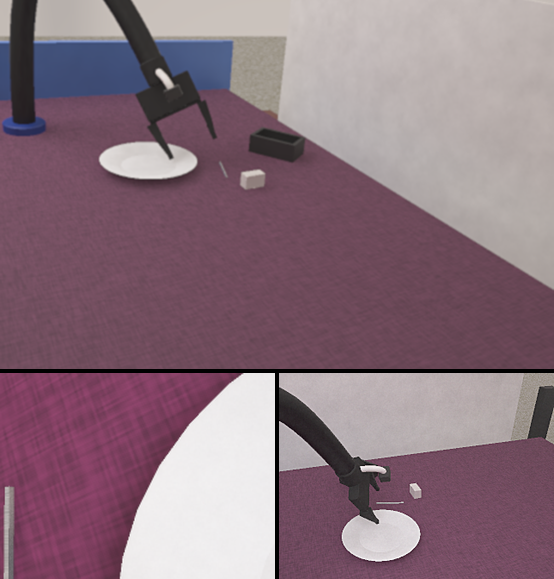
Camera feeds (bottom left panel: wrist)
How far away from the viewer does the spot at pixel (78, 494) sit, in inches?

Its depth is about 6.5 inches.

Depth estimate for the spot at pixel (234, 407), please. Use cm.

About 14.0 centimeters.

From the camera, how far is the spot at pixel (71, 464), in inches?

That's 6.7 inches.

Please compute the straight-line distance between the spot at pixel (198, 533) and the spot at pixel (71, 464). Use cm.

Straight line: 6.4 centimeters.

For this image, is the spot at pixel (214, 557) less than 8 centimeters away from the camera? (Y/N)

N

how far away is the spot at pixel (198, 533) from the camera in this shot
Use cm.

Maybe 13.6 centimeters.

